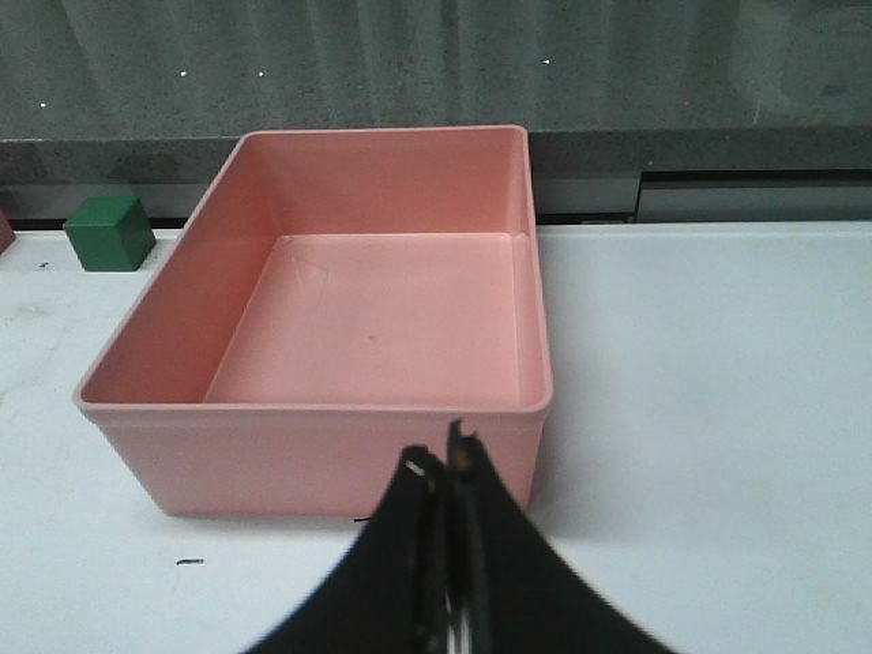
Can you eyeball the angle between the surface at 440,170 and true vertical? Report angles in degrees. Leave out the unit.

1

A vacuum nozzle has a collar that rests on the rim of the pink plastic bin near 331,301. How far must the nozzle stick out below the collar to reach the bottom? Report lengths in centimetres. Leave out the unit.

9.7

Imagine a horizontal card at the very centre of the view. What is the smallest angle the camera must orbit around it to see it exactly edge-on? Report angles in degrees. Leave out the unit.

41

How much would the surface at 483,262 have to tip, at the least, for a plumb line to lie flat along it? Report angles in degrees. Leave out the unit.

90

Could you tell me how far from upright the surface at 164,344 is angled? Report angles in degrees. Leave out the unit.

4

